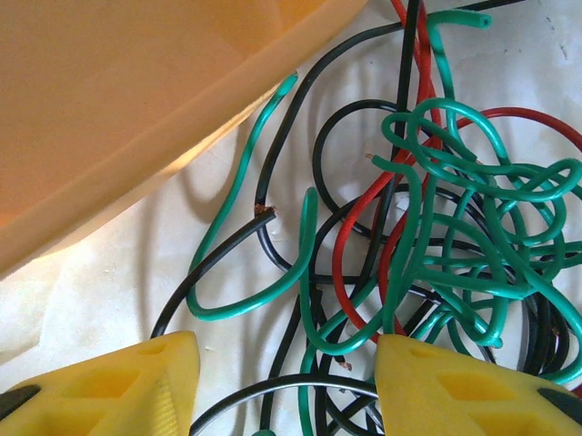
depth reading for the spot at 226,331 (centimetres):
12.1
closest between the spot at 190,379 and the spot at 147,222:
spot at 190,379
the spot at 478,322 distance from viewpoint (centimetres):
11.8
